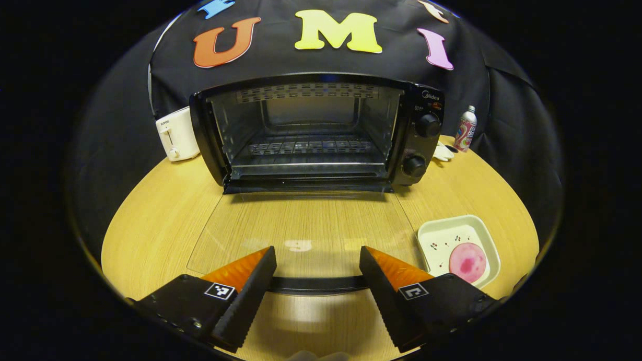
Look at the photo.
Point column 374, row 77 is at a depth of 14 centimeters.
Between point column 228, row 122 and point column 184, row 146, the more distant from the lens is point column 184, row 146.
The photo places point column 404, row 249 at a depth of 17 centimeters.
